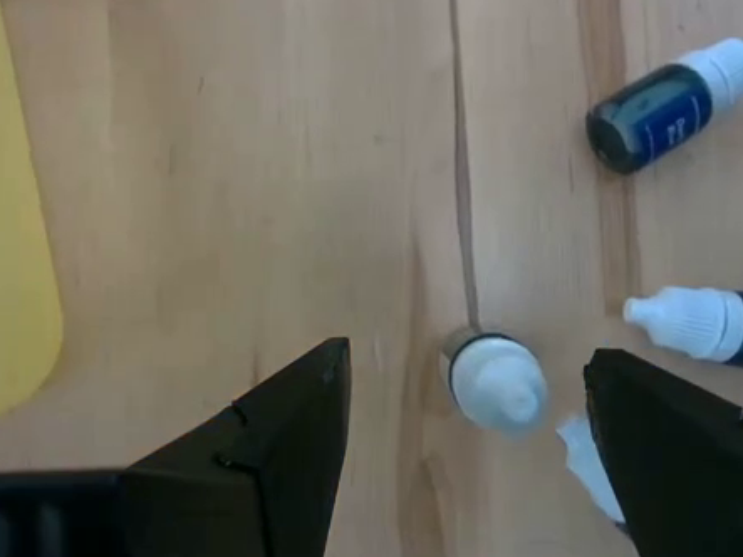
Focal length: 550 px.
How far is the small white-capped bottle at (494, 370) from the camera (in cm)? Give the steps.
Physical span ≈ 1.8 cm
Endpoints: (482, 427), (503, 335)
Span in pixels = sqrt((503 - 482)^2 + (427 - 335)^2) = 94 px
Distance = focal length * physical span / span in pixels = 550 * 1.8 / 94 = 10.5 cm
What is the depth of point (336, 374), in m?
0.090
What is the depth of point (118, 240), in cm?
13.2
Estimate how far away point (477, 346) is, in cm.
10.6
